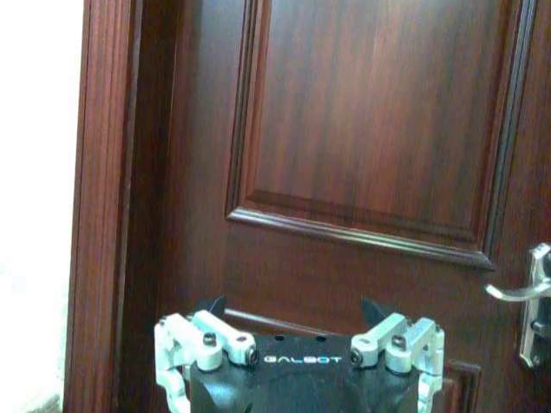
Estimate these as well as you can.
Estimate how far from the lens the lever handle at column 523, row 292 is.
38.8 cm
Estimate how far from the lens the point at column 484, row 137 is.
43.0 cm
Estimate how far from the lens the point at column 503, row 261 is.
43.0 cm
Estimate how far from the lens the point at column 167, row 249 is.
49.6 cm
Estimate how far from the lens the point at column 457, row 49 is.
43.2 cm
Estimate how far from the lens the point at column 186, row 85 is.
48.4 cm
